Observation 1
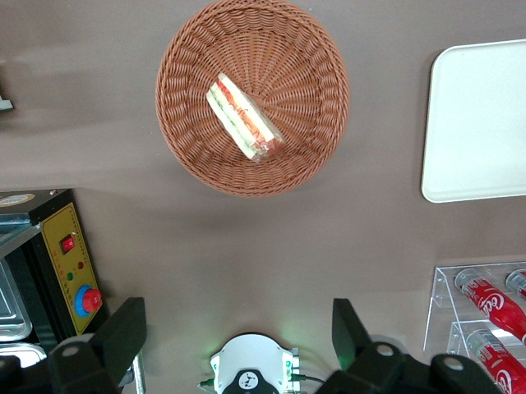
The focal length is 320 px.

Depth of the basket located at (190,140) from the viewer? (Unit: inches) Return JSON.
{"value_in": 20.8}
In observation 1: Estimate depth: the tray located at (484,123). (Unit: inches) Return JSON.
{"value_in": 21.5}
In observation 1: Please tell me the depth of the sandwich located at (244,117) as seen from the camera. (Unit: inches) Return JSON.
{"value_in": 17.7}
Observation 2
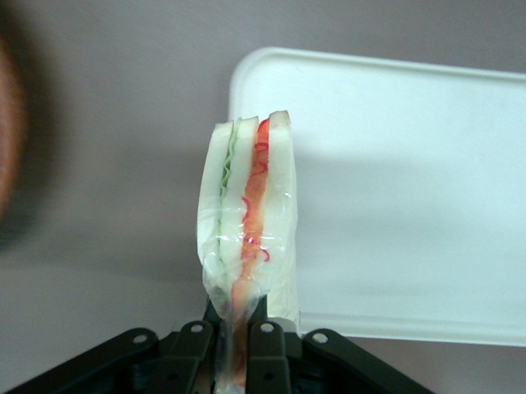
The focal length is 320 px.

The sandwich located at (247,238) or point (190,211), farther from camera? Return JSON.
{"value": "point (190,211)"}
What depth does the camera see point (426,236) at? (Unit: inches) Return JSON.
{"value_in": 12.1}
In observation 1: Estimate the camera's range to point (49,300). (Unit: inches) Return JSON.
{"value_in": 20.3}
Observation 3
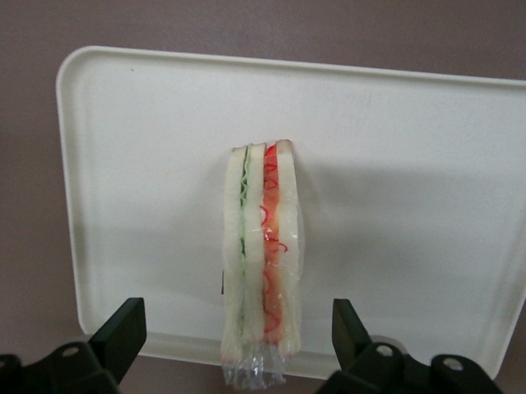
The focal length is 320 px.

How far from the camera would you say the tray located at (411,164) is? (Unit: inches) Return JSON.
{"value_in": 9.5}
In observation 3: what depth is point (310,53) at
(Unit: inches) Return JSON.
{"value_in": 8.9}
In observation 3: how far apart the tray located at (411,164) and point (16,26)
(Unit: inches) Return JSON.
{"value_in": 12.4}
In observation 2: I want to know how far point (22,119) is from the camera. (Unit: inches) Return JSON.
{"value_in": 10.2}
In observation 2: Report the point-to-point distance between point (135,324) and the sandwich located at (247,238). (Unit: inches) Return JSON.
{"value_in": 10.4}
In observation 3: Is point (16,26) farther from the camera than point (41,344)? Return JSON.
{"value": false}
